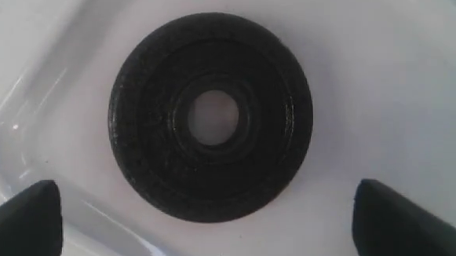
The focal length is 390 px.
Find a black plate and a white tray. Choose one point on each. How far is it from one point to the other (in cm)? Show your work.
Black plate: at (211, 115), depth: about 18.2 cm
White tray: at (16, 145), depth: about 17.0 cm
Offset across the image: about 8.6 cm
Depth offset = 18.2 - 17.0 = 1.2 cm
Straight-line distance = sqrt(offset across the image^2 + depth offset^2) = sqrt(8.6^2 + 1.2^2) = 8.7 cm
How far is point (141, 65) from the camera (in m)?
0.167
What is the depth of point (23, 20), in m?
0.170
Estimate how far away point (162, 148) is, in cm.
17.0
